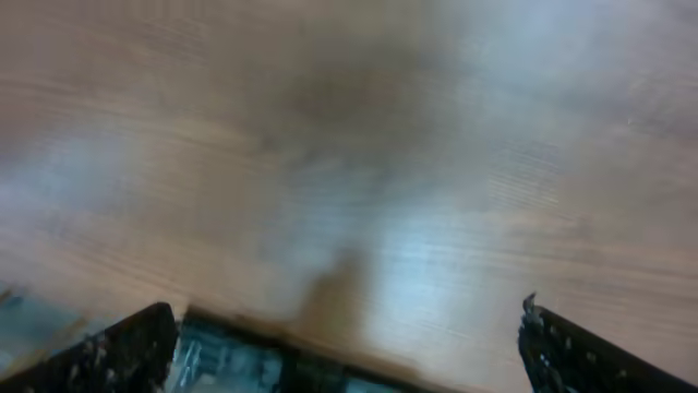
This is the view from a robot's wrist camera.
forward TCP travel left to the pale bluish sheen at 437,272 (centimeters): 17
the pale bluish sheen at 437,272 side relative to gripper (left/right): right
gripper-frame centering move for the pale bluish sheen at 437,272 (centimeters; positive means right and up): 8, -12
